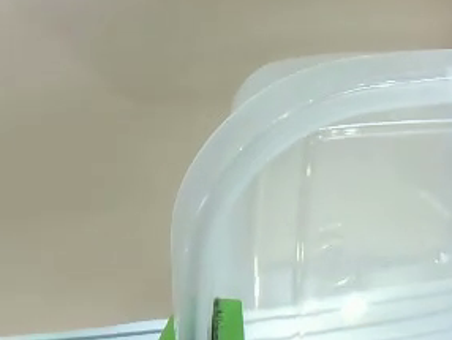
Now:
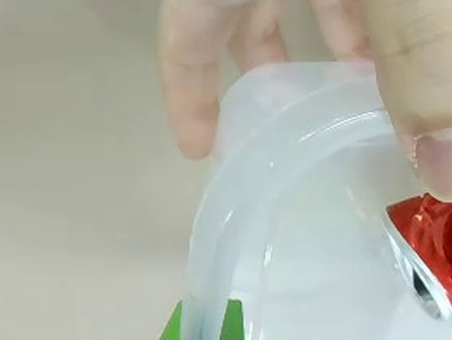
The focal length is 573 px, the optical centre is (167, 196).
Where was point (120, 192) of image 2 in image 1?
[119, 8]
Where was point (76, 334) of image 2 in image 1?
[99, 209]
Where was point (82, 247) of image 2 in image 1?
[87, 86]
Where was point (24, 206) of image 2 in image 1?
[14, 44]
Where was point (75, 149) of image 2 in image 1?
out of view
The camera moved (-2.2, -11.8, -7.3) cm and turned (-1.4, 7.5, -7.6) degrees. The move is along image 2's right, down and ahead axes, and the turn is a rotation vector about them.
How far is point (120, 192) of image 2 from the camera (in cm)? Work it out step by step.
Same point in image 1: (119, 8)
Lens distortion: too large to triangulate
Depth by eye ≈ 38.0 cm
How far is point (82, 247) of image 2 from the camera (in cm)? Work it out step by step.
Same point in image 1: (87, 86)
Lens distortion: small
Corrected for the turn = (87, 86) rotated by (1.4, -7.5, 7.6) degrees = (25, 53)
Shift in y = 53 − 247 = -194 px
Pixels from centre = 53 − 196 = -143 px
Depth = (focal length × move down − pixels from centre × move ahead) / shift = (573 × (-11.8) − (-143) × (-7.3)) / (-194) = (-6761.4 − 1043.9) / (-194) = -7805.3 / (-194) = 40.2 cm
